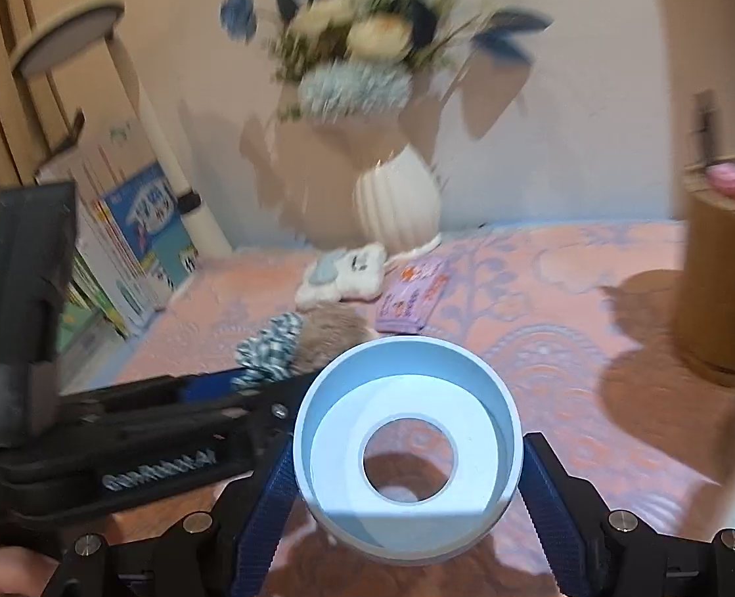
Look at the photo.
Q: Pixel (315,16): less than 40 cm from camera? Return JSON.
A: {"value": true}
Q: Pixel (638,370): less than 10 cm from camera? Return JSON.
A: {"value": false}
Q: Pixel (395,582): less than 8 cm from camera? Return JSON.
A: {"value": false}
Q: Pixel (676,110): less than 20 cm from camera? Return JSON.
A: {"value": false}
